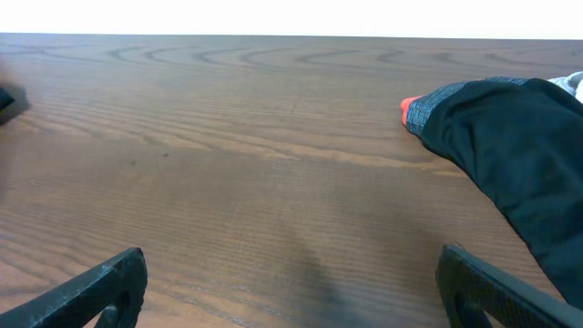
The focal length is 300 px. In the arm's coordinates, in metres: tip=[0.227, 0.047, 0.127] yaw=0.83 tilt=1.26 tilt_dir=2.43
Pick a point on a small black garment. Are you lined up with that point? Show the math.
Small black garment: at (505, 127)
Where the gripper would land if lowered vertically: below the picture
Error right in the picture: about 0.198 m
Error up in the picture: about 0.187 m
Picture right, in the arm's axes = (cos(yaw), sin(yaw)) = (cos(0.83), sin(0.83)) = (0.675, 0.738)
Picture up, in the arm's axes = (-sin(yaw), cos(yaw)) = (-0.738, 0.675)
Move = error right * picture right + error up * picture up = 0.198 * (0.675, 0.738) + 0.187 * (-0.738, 0.675) = (-0.004, 0.272) m
Target = tip + move = (0.227, 0.047) + (-0.004, 0.272) = (0.223, 0.319) m
Length of the move = sqrt((-0.004)^2 + 0.272^2) = 0.272 m
Lined up (within 0.02 m)? 0.272 >= 0.02, so no
